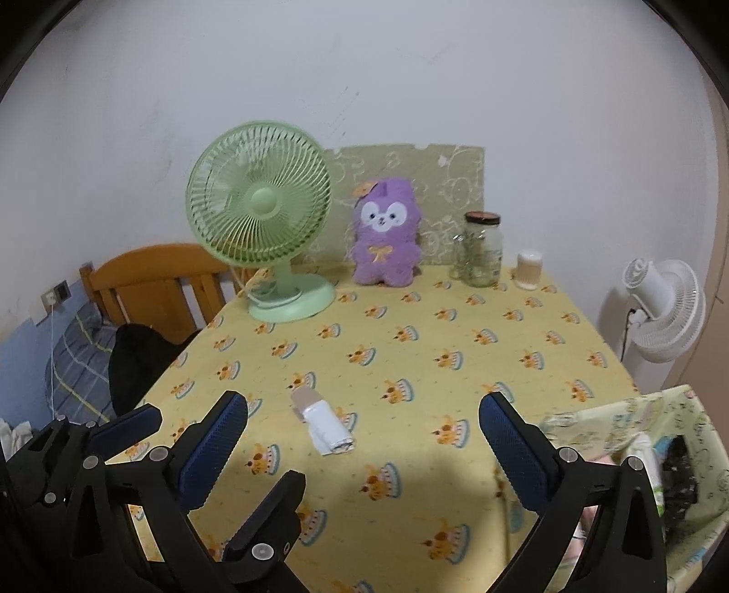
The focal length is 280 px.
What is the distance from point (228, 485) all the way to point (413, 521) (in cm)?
17.3

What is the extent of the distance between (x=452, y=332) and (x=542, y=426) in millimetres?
266

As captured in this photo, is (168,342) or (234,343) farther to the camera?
(168,342)

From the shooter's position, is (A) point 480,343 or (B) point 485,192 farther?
(B) point 485,192

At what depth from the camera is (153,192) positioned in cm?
59.9

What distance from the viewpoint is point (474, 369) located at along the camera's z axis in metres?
0.329

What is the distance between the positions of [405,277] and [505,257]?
0.274 meters

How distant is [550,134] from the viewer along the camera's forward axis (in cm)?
43.0

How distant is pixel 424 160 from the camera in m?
0.522

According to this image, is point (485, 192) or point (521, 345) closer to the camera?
point (521, 345)

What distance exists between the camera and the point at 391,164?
0.536 m

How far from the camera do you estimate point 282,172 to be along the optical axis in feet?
1.092

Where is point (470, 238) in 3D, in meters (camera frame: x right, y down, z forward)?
(0.204, -0.143, 0.488)

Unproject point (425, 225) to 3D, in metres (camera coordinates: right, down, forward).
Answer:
(0.140, -0.198, 0.594)

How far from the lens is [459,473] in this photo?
213 mm

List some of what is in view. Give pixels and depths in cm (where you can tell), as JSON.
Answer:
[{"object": "fabric basket", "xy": [628, 419]}, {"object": "counter", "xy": [410, 329], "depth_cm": 42.0}, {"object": "small cup", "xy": [528, 269], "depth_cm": 48.6}, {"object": "glass jar", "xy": [480, 251]}, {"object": "green desk fan", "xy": [262, 214], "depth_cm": 33.9}, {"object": "purple plush toy", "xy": [385, 235], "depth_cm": 51.4}]

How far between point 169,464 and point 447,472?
228 millimetres

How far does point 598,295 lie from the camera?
598mm
